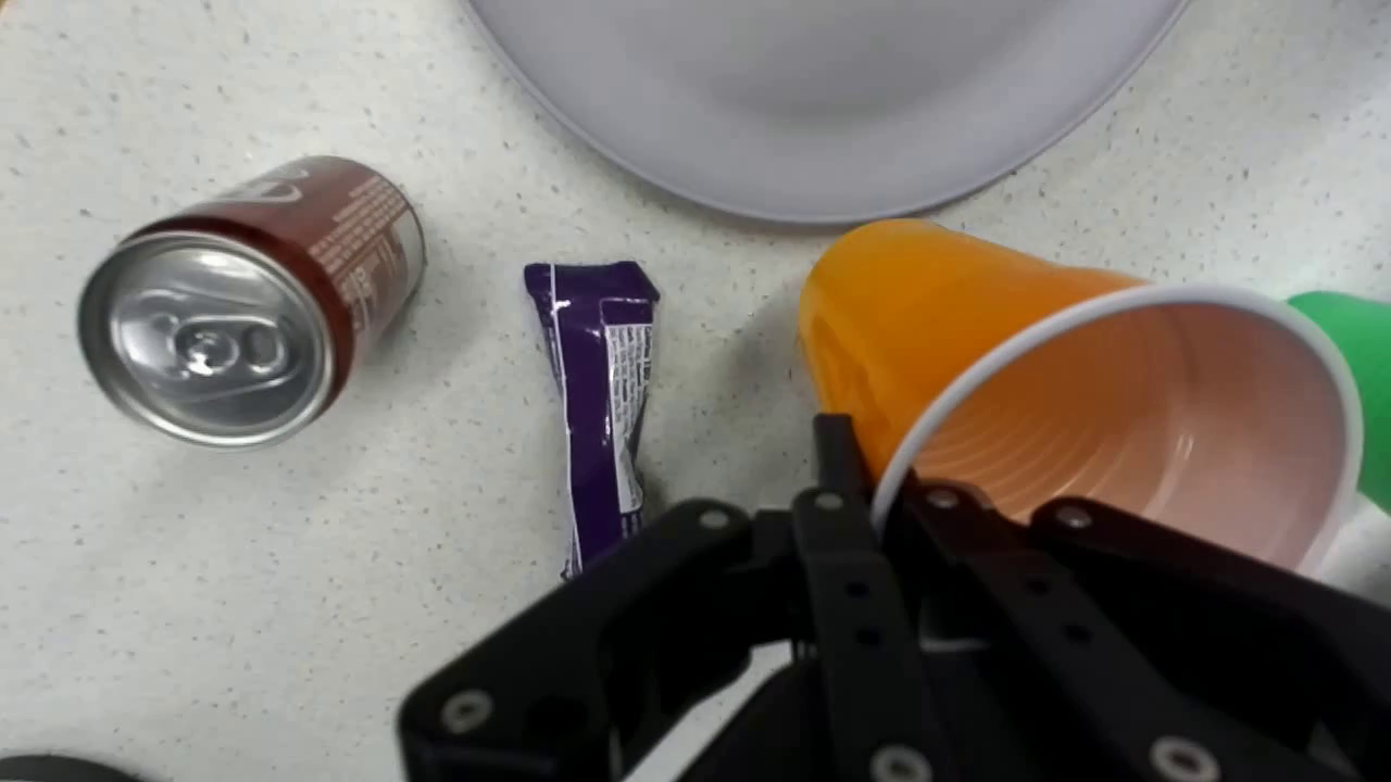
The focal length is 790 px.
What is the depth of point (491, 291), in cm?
28.9
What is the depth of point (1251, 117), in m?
0.296
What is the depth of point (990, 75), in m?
0.274
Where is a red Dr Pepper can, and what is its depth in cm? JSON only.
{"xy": [243, 300], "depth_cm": 17.8}
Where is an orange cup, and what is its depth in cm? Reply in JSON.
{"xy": [968, 373], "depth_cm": 12.5}
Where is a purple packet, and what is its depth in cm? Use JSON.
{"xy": [596, 300], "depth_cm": 27.8}
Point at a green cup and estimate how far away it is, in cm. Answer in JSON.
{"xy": [1354, 318], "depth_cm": 30.0}
